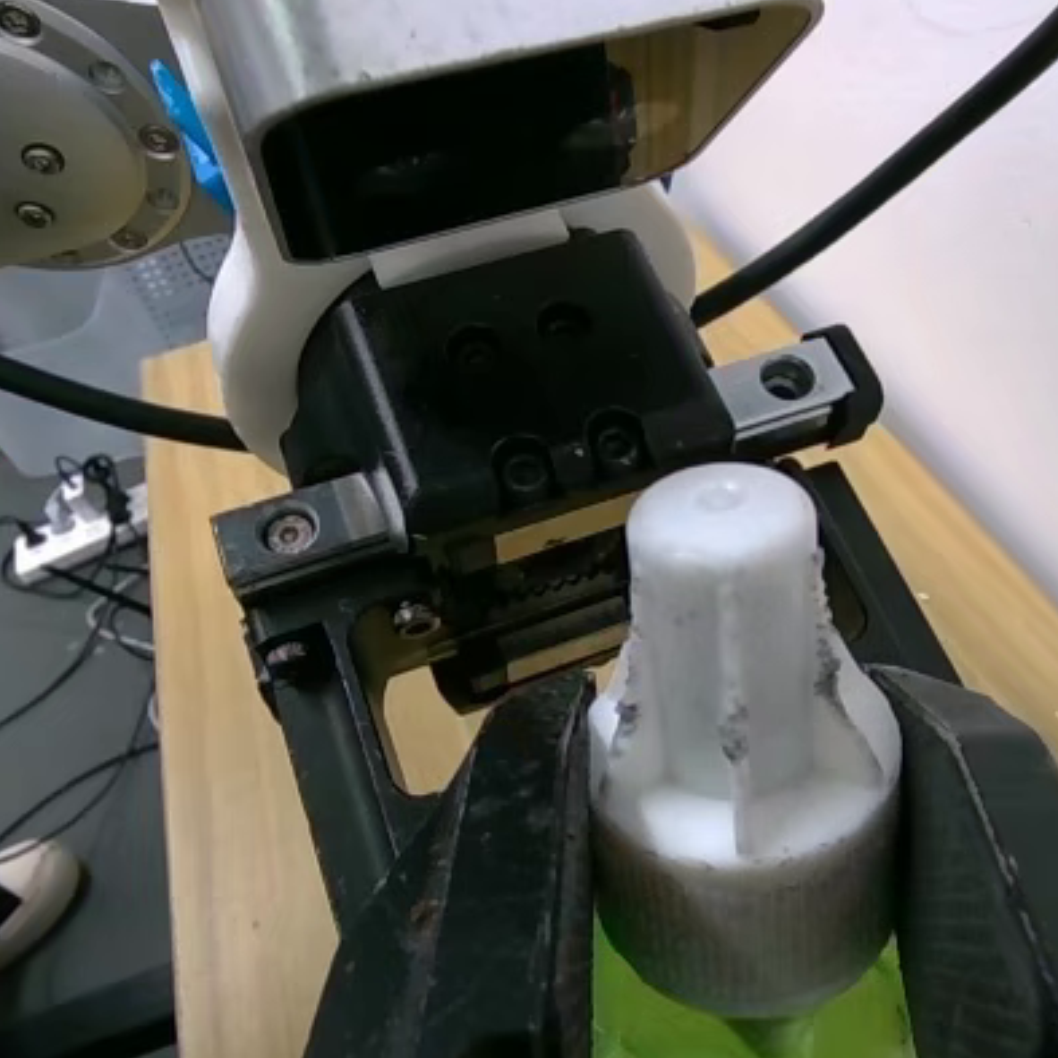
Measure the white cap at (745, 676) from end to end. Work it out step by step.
True span ≈ 4.3 cm
Edges: (745, 465), (745, 1016)
Apparent span = 1016 - 465 = 551 px
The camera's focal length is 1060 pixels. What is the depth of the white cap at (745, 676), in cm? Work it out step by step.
Depth = focal length × true span / apparent span = 1060 × 4.3 / 551 = 8.3 cm
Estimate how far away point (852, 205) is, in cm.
18.6
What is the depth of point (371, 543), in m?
0.12
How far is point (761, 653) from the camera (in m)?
0.07
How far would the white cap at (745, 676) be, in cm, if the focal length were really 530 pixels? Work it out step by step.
Depth = focal length × true span / apparent span = 530 × 4.3 / 551 = 4.1 cm
